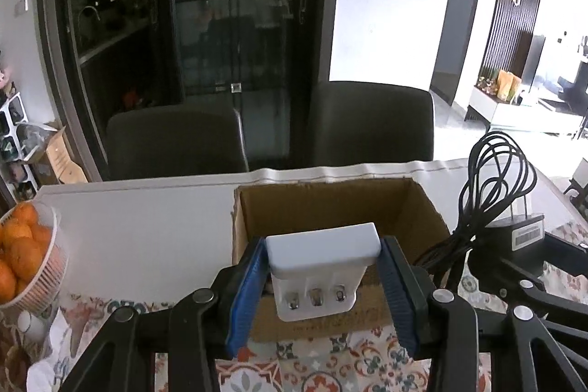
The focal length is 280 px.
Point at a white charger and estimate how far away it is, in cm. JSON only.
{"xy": [320, 267], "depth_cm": 11.3}
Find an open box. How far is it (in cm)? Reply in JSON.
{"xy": [326, 209], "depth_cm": 37.4}
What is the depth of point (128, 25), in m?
2.07
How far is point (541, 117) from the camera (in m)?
2.33
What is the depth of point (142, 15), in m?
2.26
